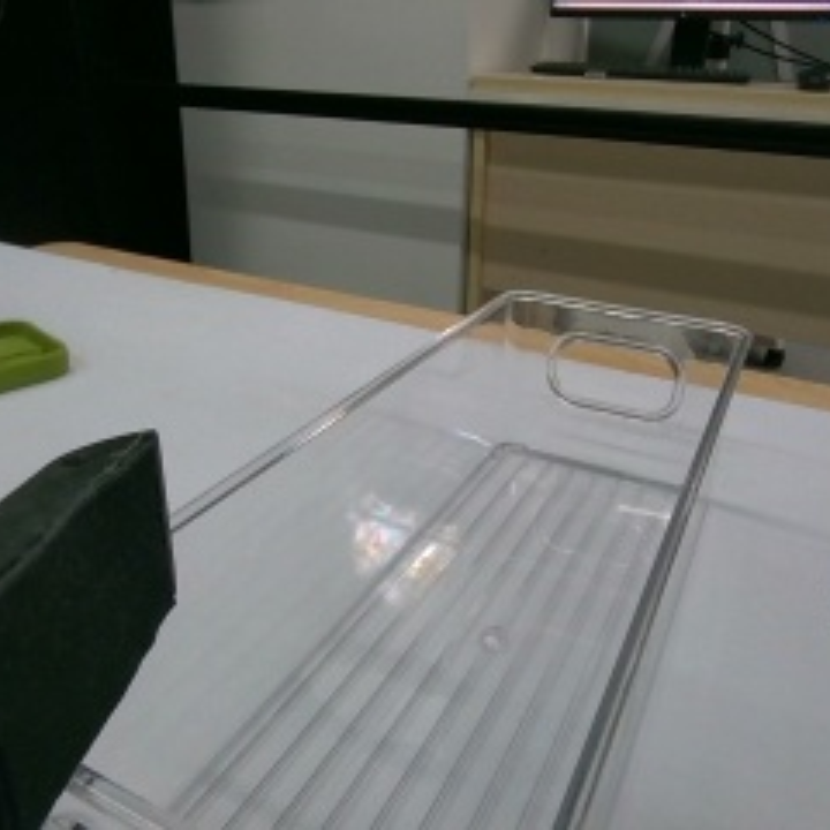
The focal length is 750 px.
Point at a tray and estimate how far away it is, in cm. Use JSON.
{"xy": [427, 561], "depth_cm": 26.4}
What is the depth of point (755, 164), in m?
1.287
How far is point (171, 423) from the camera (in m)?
0.358
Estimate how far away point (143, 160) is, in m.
1.581
